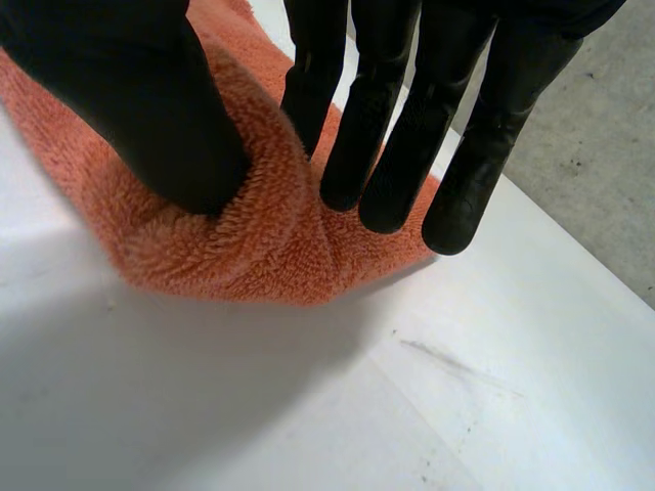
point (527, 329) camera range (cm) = 26.0
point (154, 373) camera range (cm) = 10.9
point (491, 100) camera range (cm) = 11.5
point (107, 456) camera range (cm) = 9.3
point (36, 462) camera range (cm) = 8.6
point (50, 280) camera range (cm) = 11.1
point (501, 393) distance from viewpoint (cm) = 19.6
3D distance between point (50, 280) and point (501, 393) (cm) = 19.5
